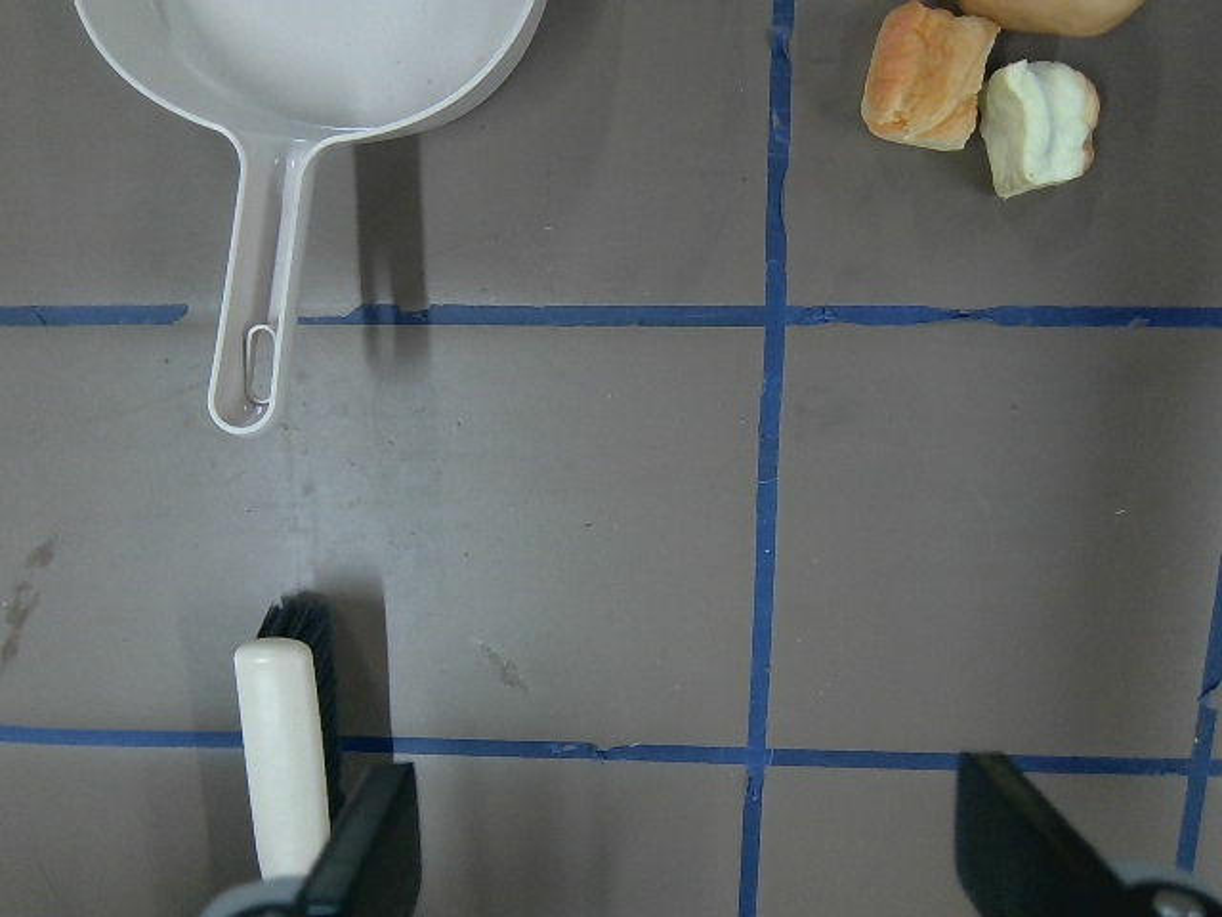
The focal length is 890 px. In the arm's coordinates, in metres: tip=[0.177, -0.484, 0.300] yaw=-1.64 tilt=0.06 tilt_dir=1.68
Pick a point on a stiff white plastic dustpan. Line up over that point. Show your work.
Stiff white plastic dustpan: at (294, 77)
Where the gripper would land: (671, 497)
Error right in the image ≈ -0.182 m
Error up in the image ≈ 0.213 m
Image right, in the arm's axes = (cos(yaw), sin(yaw)) = (cos(-1.64), sin(-1.64)) = (-0.069, -0.998)
Image up, in the arm's axes = (-sin(yaw), cos(yaw)) = (0.998, -0.069)
Move = error right · image right + error up · image up = -0.182 · (-0.069, -0.998) + 0.213 · (0.998, -0.069) = (0.225, 0.167) m
New position = tip + move = (0.177, -0.484) + (0.225, 0.167) = (0.402, -0.317) m
Length of the move = √(0.225² + 0.167²) = 0.280 m
Lined up already (within 0.02 m)? 0.280 ≥ 0.02, so no
